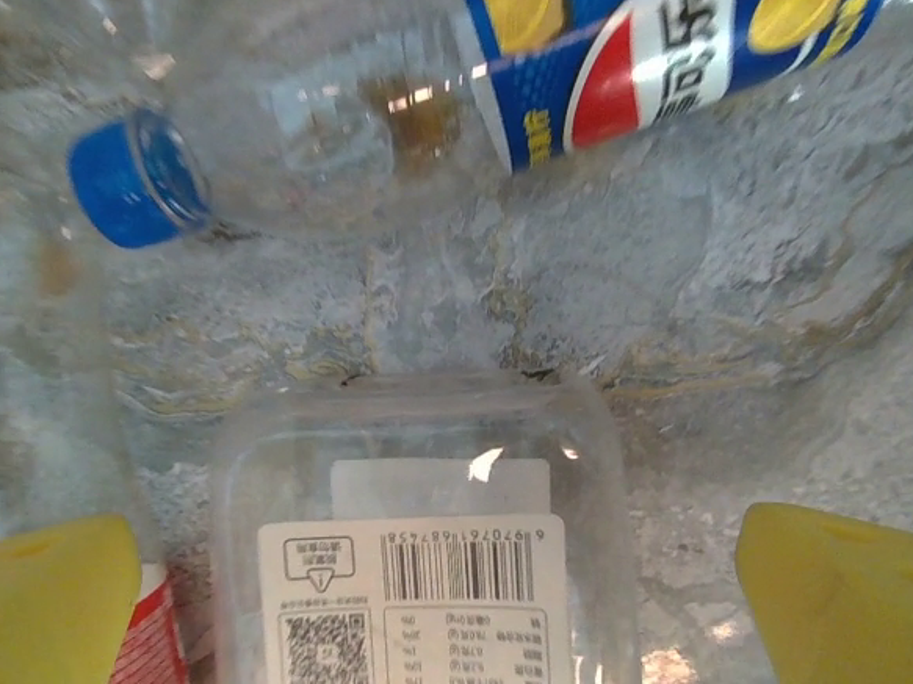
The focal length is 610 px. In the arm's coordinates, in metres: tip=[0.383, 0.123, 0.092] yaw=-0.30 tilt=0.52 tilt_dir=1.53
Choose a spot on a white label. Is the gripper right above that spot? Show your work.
White label: at (426, 598)
Spot straight below the gripper: (456, 500)
Error right in the image ≈ -0.005 m
Error up in the image ≈ -0.019 m
Image right, in the arm's axes = (cos(yaw), sin(yaw)) = (cos(-0.30), sin(-0.30)) = (0.955, -0.296)
Image up, in the arm's axes = (-sin(yaw), cos(yaw)) = (0.296, 0.955)
Move = error right · image right + error up · image up = -0.005 · (0.955, -0.296) + (-0.019) · (0.296, 0.955) = (-0.010, -0.017) m
Target = tip + move = (0.383, 0.123) + (-0.010, -0.017) = (0.373, 0.106) m
Length of the move = √((-0.010)² + (-0.017)²) = 0.01972 m
Lined up (within 0.02 m)? 0.01972 < 0.02, so yes
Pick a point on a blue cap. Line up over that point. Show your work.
Blue cap: at (138, 183)
Spot straight below the gripper: (456, 500)
Error right in the image ≈ -0.070 m
Error up in the image ≈ 0.067 m
Image right, in the arm's axes = (cos(yaw), sin(yaw)) = (cos(-0.30), sin(-0.30)) = (0.955, -0.296)
Image up, in the arm's axes = (-sin(yaw), cos(yaw)) = (0.296, 0.955)
Move = error right · image right + error up · image up = -0.070 · (0.955, -0.296) + 0.067 · (0.296, 0.955) = (-0.047, 0.085) m
Target = tip + move = (0.383, 0.123) + (-0.047, 0.085) = (0.336, 0.208) m
Length of the move = √((-0.047)² + 0.085²) = 0.097 m
Lined up before moving (within 0.02 m)? 0.097 ≥ 0.02, so no
